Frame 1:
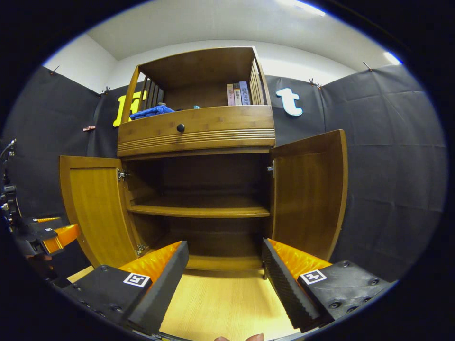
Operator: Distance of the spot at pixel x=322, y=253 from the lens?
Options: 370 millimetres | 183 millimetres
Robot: 183 millimetres
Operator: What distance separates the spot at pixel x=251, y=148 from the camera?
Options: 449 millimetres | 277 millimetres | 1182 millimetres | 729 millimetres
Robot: 449 millimetres
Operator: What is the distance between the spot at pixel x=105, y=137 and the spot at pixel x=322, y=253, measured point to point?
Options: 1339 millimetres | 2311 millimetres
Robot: 1339 millimetres
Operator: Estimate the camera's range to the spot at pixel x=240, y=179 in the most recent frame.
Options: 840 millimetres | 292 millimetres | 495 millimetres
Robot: 840 millimetres
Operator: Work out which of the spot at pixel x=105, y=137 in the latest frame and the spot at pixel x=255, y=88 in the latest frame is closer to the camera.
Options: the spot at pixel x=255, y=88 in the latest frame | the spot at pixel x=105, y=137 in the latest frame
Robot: the spot at pixel x=255, y=88 in the latest frame
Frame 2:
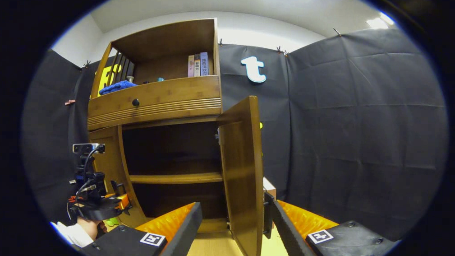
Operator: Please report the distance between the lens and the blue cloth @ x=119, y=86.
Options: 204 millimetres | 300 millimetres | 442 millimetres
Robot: 442 millimetres
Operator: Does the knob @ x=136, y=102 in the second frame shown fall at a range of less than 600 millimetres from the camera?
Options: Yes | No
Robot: Yes
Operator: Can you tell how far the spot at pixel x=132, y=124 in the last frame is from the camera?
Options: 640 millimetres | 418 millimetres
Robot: 418 millimetres
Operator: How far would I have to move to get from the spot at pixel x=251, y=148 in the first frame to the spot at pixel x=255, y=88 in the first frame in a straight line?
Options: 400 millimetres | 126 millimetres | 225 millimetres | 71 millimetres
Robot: 400 millimetres
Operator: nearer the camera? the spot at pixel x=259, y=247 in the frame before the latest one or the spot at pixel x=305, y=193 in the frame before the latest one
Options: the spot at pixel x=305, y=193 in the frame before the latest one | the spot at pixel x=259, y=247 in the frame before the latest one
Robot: the spot at pixel x=305, y=193 in the frame before the latest one
